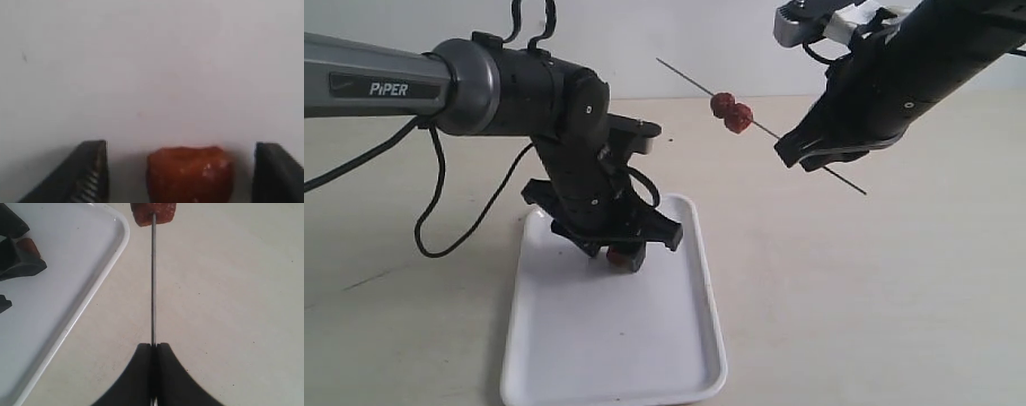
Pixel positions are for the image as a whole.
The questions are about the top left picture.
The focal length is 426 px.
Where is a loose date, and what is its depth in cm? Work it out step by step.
Location: (189, 181)
Edge pixels: (147, 186), (233, 183)
Size in the image = sqrt((233 - 147)^2 + (186 - 183)^2) = 86 px
Actual size ≈ 2.4 cm
Depth = focal length * actual size / size in the image = 426 * 2.4 / 86 = 11.9 cm
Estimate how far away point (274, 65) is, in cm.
12.7
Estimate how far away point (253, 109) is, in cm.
12.8
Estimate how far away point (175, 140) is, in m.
0.128
